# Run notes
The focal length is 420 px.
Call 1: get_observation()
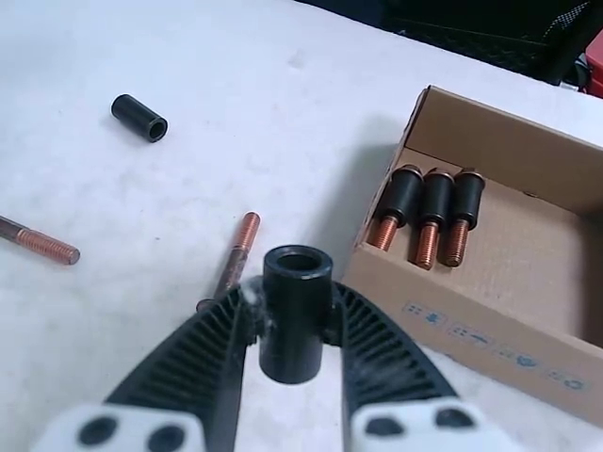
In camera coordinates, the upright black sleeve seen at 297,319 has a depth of twelve centimetres.
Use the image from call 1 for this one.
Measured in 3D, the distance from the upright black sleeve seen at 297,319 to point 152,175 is seventeen centimetres.
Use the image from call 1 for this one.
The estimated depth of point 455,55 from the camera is thirty-seven centimetres.
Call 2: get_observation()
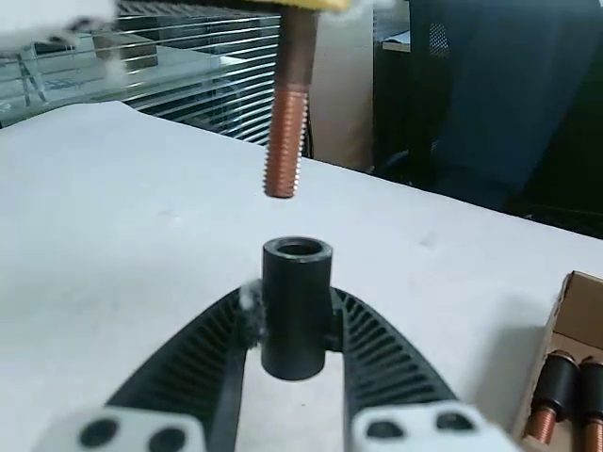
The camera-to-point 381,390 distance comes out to nine centimetres.
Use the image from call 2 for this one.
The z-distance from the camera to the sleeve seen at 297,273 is eleven centimetres.
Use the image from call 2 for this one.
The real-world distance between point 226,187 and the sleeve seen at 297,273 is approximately thirty-five centimetres.
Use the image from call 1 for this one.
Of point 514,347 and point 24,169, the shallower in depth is point 514,347.
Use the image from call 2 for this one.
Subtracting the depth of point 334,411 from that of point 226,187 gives twenty-two centimetres.
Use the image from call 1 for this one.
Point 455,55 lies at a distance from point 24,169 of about thirty-four centimetres.
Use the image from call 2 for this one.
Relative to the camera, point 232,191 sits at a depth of forty-five centimetres.
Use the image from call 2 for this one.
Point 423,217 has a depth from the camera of forty centimetres.
